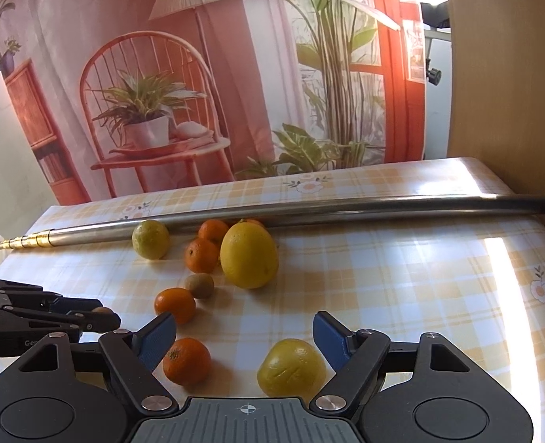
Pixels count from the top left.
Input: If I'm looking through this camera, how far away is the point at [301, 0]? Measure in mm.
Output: 504 millimetres
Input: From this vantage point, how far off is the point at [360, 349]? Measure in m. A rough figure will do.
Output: 0.08 metres
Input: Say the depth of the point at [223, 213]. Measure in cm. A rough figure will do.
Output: 35 centimetres
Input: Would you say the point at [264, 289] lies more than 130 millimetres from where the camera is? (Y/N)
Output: Y
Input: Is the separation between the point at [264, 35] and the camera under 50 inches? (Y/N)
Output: Y
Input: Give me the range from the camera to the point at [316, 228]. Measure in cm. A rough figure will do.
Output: 34 centimetres
